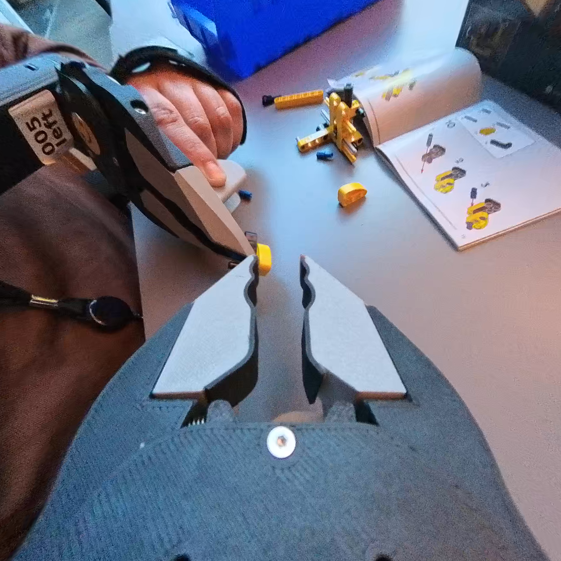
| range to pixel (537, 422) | 117 mm |
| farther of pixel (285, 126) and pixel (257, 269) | pixel (285, 126) |
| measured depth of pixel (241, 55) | 296 mm |
